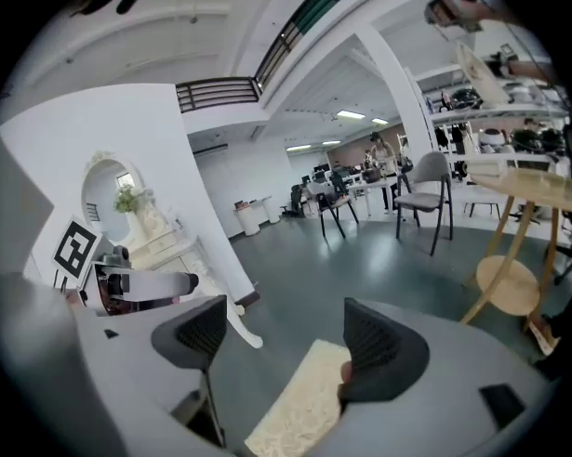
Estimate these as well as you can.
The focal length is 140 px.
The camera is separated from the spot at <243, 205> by 331 centimeters.
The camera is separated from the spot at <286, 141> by 432 centimeters.
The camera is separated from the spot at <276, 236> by 269 centimeters.
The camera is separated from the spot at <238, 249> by 268 centimeters.
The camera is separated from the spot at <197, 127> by 189 centimeters.
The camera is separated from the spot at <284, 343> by 71 centimeters.
